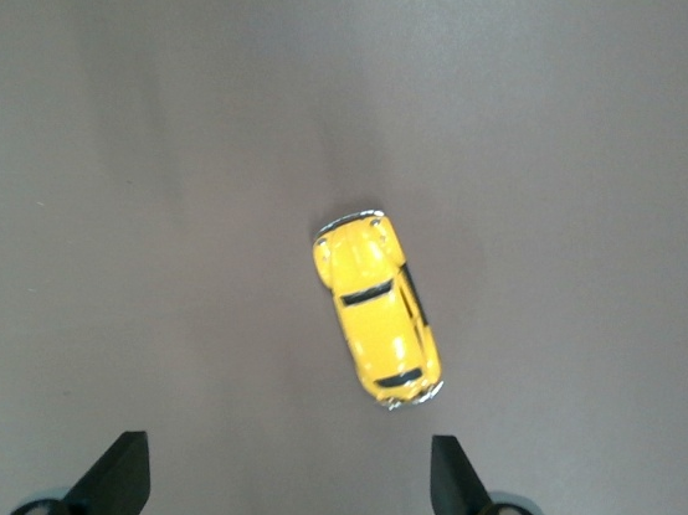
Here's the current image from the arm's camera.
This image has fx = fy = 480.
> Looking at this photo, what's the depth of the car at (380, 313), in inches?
9.6 inches
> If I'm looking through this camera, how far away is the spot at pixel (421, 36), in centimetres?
25.9 centimetres
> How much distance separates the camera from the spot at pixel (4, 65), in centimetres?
28.5 centimetres
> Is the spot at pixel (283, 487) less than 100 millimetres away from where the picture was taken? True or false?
false
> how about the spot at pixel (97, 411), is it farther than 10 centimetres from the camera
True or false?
true
